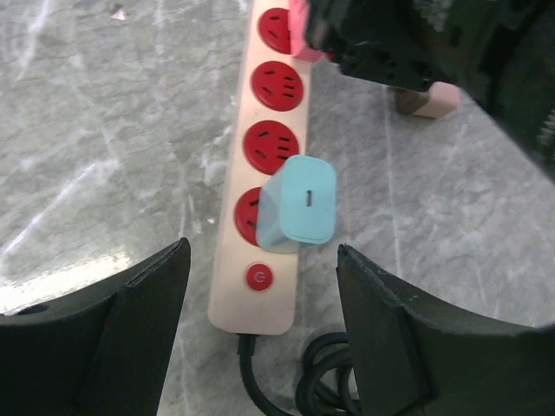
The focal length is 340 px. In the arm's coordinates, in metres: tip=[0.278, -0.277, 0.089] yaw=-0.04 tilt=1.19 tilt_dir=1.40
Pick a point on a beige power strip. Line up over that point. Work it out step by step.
Beige power strip: at (258, 176)
Spot straight below the gripper: (240, 263)
Error right in the picture ≈ 0.008 m
Error up in the picture ≈ 0.052 m
Picture right, in the arm's axes = (cos(yaw), sin(yaw)) = (cos(-0.04), sin(-0.04)) = (0.999, -0.040)
Picture up, in the arm's axes = (-sin(yaw), cos(yaw)) = (0.040, 0.999)
Move = error right × picture right + error up × picture up = 0.008 × (0.999, -0.040) + 0.052 × (0.040, 0.999) = (0.010, 0.052) m
New position = tip + move = (0.278, -0.277) + (0.010, 0.052) = (0.288, -0.225) m
Distance to move = √(0.010² + 0.052²) = 0.053 m
Lined up before the move (within 0.02 m)? 0.053 ≥ 0.02, so no
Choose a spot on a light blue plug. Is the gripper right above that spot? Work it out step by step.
Light blue plug: at (299, 204)
Spot straight below the gripper: (240, 263)
Error right in the picture ≈ 0.017 m
Error up in the picture ≈ 0.023 m
Picture right, in the arm's axes = (cos(yaw), sin(yaw)) = (cos(-0.04), sin(-0.04)) = (0.999, -0.040)
Picture up, in the arm's axes = (-sin(yaw), cos(yaw)) = (0.040, 0.999)
Move = error right × picture right + error up × picture up = 0.017 × (0.999, -0.040) + 0.023 × (0.040, 0.999) = (0.018, 0.022) m
New position = tip + move = (0.278, -0.277) + (0.018, 0.022) = (0.296, -0.255) m
Distance to move = √(0.018² + 0.022²) = 0.028 m
Lined up (within 0.02 m)? 0.028 ≥ 0.02, so no
